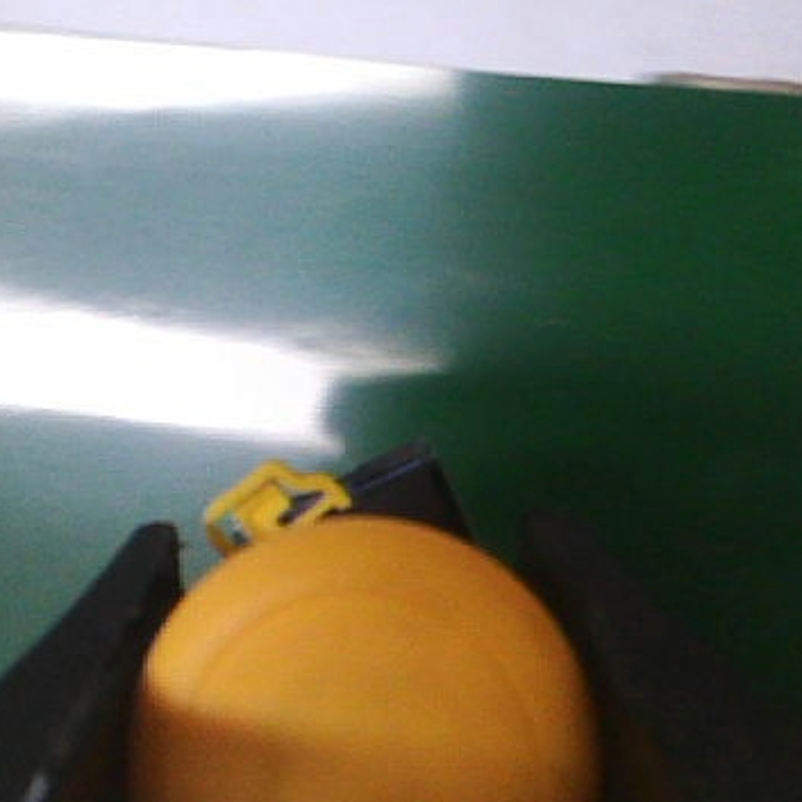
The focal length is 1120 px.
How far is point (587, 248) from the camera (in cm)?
20.2
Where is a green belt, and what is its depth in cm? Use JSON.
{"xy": [762, 353], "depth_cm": 19.8}
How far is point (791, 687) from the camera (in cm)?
19.3
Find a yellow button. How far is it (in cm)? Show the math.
Position in the image: (364, 703)
Edge pixels: (139, 695), (585, 695)
Size in the image = 585 - 139 = 446 px
Actual size: about 3.4 cm
Depth = focal length * actual size / size in the image = 1120 * 3.4 / 446 = 8.5 cm
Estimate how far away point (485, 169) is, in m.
0.204
